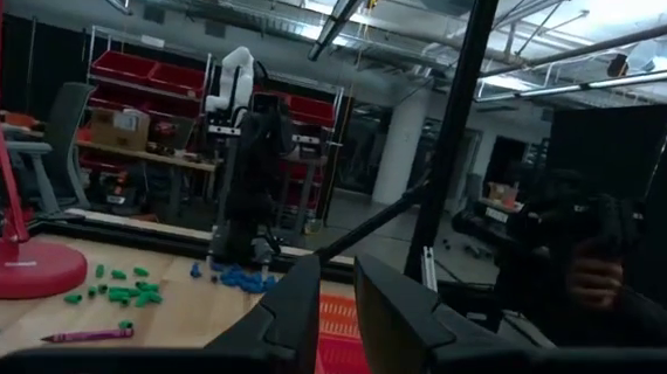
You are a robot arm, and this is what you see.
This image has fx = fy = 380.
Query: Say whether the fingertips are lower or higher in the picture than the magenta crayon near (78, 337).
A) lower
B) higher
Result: B
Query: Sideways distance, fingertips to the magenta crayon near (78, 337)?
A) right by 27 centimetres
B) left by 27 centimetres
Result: B
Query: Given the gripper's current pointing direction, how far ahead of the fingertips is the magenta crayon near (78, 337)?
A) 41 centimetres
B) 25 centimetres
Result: B
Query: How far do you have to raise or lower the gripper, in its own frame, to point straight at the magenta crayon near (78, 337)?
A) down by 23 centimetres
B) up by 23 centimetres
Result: A
